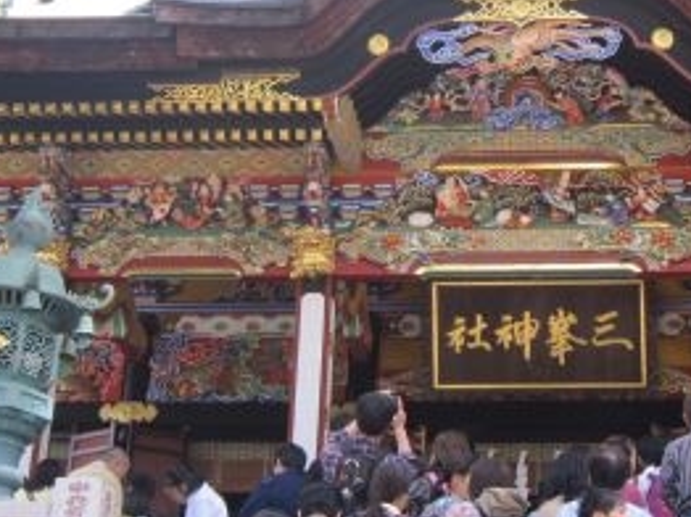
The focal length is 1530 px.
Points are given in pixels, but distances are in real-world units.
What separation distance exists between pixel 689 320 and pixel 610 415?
975mm

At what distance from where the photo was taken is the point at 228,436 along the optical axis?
12.2 meters

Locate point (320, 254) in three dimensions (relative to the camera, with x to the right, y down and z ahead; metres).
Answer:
(-0.17, -0.03, 10.53)

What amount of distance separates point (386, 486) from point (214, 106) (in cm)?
464

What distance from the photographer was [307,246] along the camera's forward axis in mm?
10566

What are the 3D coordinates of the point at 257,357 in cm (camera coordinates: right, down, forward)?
(-69, 78, 1237)

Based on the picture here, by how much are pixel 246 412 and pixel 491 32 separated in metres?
3.81

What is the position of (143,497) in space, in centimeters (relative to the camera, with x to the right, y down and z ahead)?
(-106, 126, 839)

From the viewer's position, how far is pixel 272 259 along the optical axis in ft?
35.5

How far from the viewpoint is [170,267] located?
10.9 m

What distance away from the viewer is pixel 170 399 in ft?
40.2

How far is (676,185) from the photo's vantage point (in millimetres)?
10475

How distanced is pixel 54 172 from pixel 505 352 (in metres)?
3.38

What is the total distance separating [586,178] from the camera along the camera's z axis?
34.9 feet

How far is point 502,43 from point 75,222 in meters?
3.29

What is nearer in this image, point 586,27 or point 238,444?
point 586,27

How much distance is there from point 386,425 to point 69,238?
15.6 feet

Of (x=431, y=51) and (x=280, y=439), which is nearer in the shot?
(x=431, y=51)

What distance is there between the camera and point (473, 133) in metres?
10.7

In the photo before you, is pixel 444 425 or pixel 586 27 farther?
pixel 444 425

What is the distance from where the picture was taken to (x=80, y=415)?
11820 millimetres
